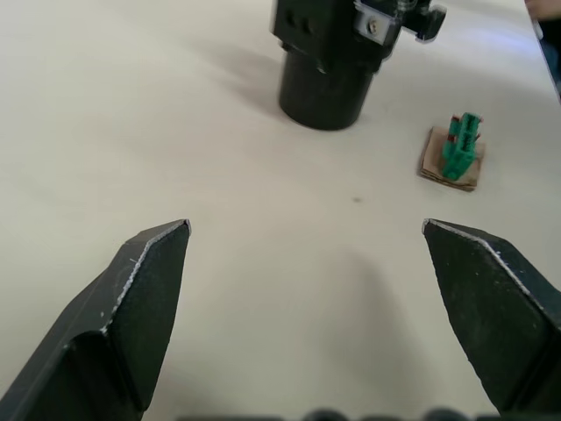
The point at [213, 396] — depth?
[A] 83 millimetres
[B] 121 millimetres
Answer: A
The point at [372, 394] — depth?
[A] 352 millimetres
[B] 181 millimetres
[C] 48 millimetres
[D] 93 millimetres
Answer: D
Say how far the point at [372, 394] is from the point at [458, 124].
[A] 146 millimetres
[B] 81 millimetres
Answer: A
Tell me the distance between the camera and the point at [321, 333].
[A] 105 millimetres
[B] 43 millimetres
[C] 67 millimetres
[D] 163 millimetres
Answer: A
Measure the point at [321, 333] to the point at [372, 267], straight line.
[A] 17 millimetres
[B] 32 millimetres
Answer: B
